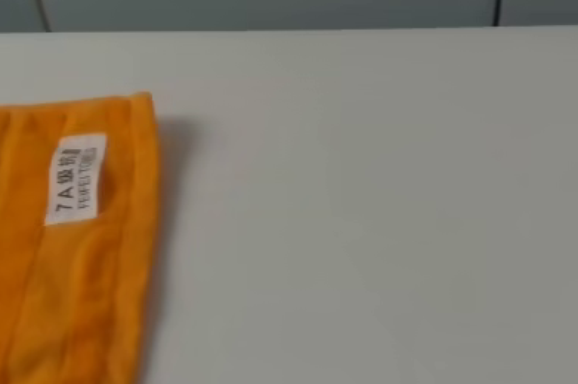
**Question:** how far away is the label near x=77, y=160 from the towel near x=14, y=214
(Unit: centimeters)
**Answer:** 5.0

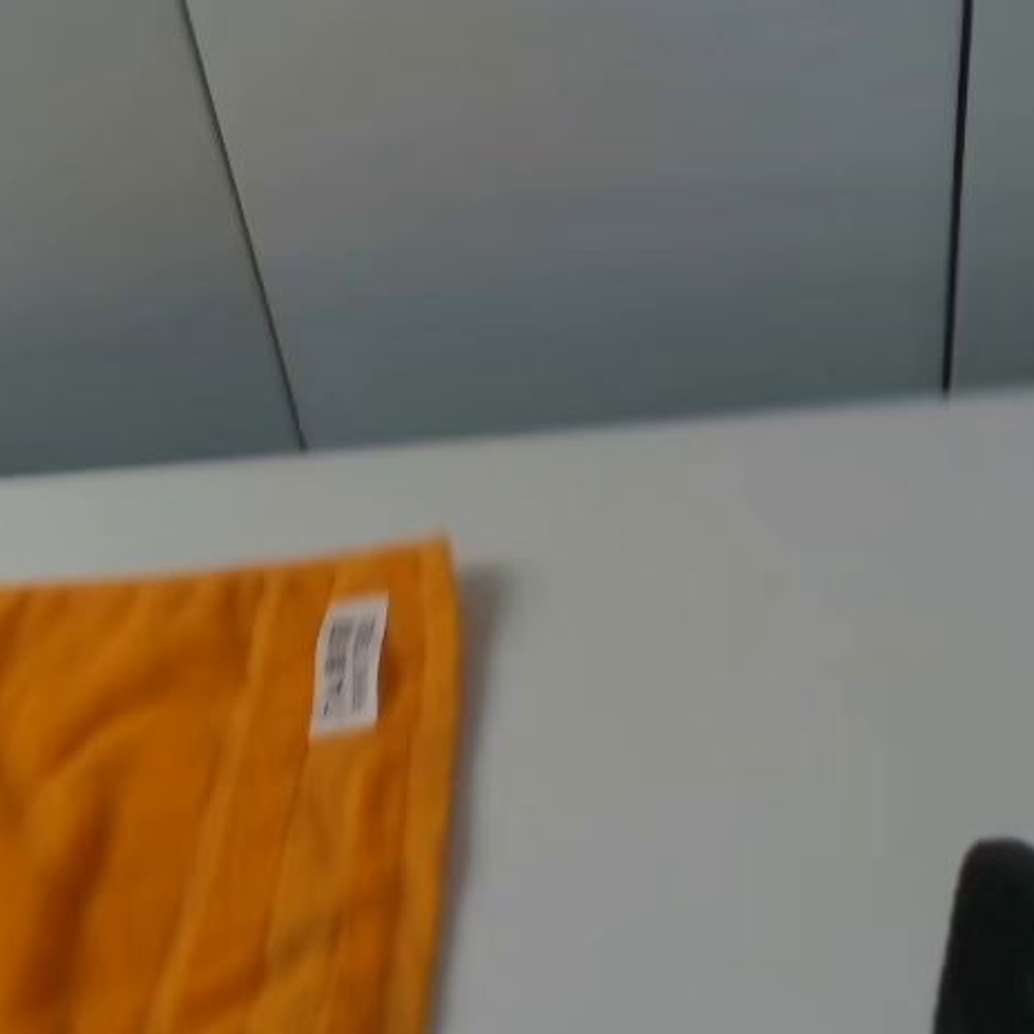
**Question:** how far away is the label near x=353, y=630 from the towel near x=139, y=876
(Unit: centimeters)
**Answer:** 13.8

